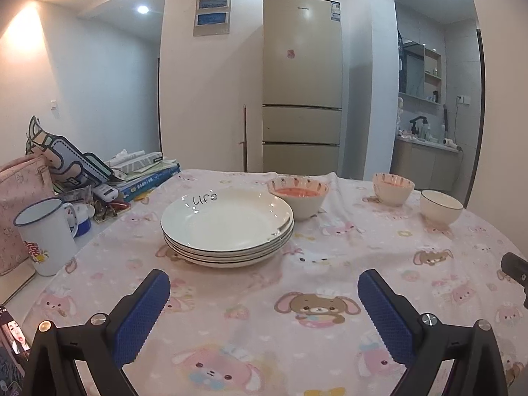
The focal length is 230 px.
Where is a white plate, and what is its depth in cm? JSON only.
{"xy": [227, 220], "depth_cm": 40.4}
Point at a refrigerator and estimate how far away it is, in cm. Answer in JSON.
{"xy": [302, 40], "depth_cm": 114.2}
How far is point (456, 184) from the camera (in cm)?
163.0
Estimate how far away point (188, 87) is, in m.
1.68
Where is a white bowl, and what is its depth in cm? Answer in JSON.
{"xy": [392, 190], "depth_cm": 47.5}
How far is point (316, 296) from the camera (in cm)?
25.0
